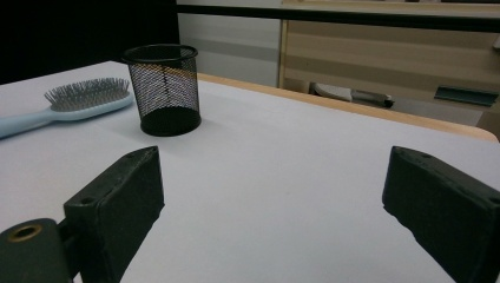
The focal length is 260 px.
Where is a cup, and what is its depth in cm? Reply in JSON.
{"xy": [162, 63], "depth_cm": 28.2}
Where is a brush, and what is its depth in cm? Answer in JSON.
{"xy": [84, 99], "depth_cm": 37.5}
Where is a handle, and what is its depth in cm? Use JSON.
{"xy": [14, 124], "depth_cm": 32.2}
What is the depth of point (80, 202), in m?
0.060
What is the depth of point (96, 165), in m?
0.271
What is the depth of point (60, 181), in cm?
24.9
